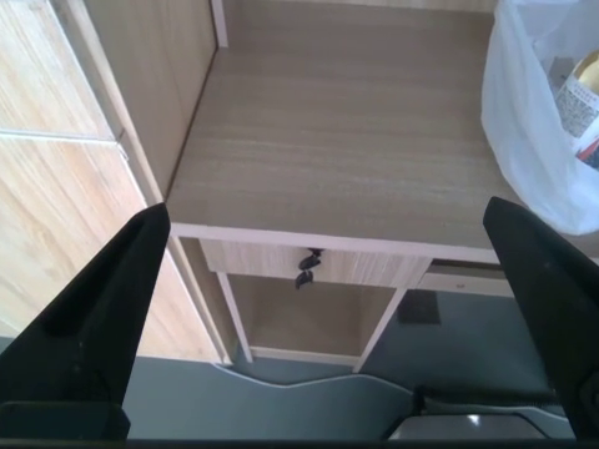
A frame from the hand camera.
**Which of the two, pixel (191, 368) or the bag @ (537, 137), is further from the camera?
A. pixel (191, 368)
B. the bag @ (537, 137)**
A.

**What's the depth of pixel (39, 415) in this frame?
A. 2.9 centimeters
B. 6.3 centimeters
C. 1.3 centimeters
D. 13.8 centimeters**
B.

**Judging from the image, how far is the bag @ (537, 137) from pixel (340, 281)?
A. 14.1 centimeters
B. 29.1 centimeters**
B.

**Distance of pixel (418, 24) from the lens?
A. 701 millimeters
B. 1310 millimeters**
A.

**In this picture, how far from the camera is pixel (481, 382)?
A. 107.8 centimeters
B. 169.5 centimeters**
A.

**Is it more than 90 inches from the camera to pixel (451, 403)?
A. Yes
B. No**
B.

